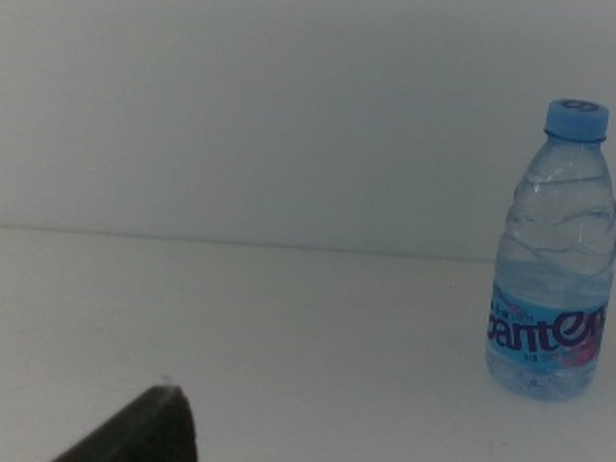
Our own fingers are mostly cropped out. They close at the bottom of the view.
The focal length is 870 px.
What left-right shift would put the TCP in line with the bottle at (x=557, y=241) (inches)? right 2.5 inches
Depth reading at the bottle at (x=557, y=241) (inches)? approximately 17.4 inches
